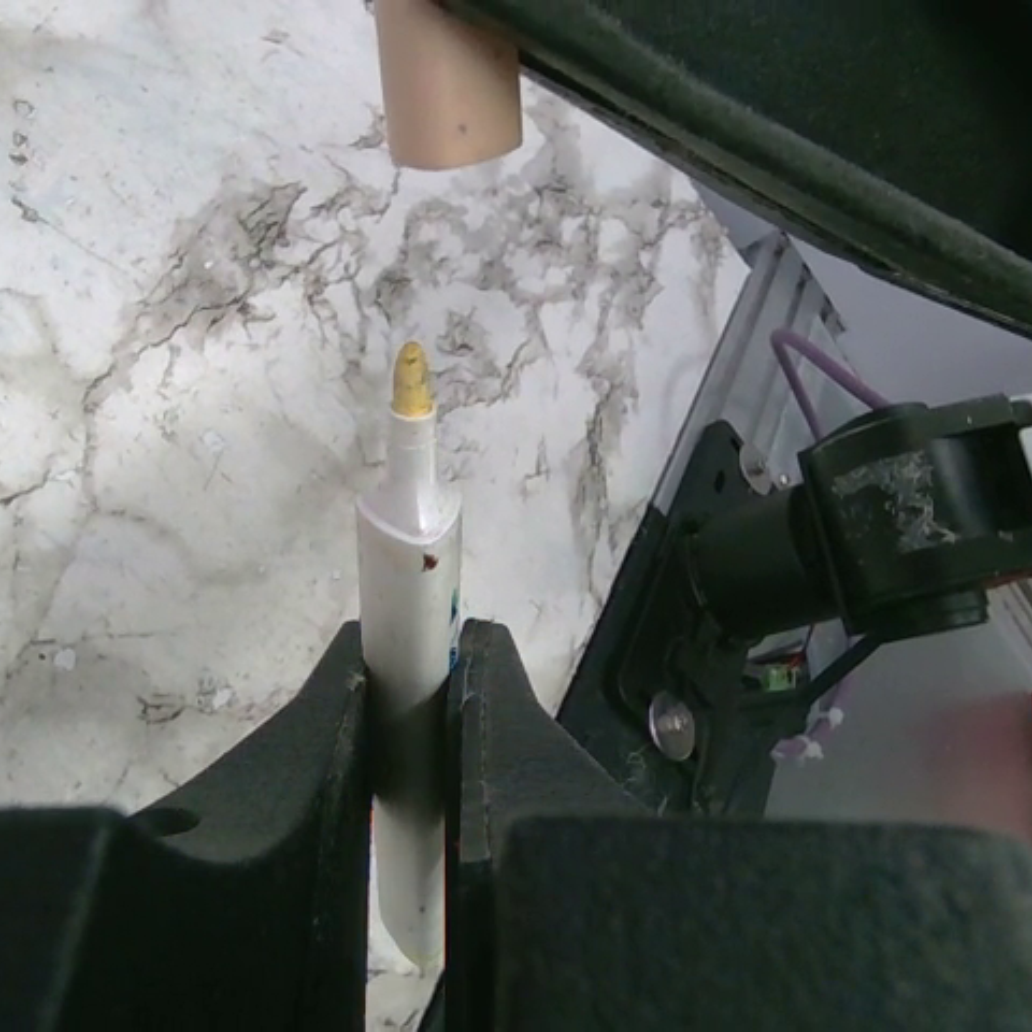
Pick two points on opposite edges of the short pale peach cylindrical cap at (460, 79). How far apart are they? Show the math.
Actual size ~ 1.2 cm
Endpoints: (383, 88), (518, 73)
Apparent size = sqrt((518 - 383)**2 + (88 - 73)**2) = 136 px
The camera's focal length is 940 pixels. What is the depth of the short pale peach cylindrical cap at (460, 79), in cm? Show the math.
Distance from the camera = focal length * actual size / apparent size = 940 * 1.2 / 136 = 8.3 cm
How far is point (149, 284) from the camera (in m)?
0.291
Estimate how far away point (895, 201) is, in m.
0.089
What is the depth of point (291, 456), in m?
0.310
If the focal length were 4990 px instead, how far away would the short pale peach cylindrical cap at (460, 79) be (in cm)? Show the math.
Distance from the camera = focal length * actual size / apparent size = 4990 * 1.2 / 136 = 44.0 cm
